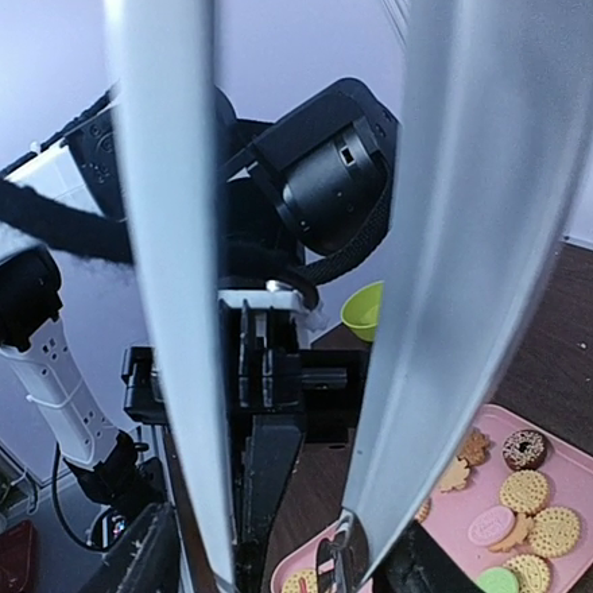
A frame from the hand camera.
> up or down in the cam view to aim at the pink tray at (586, 485)
down
> Would the gripper have to move left or right to meet the pink tray at (586, 485)?
right
> how far ahead of the gripper tips is the pink tray at (586, 485) along its axis
(in cm)
15.1
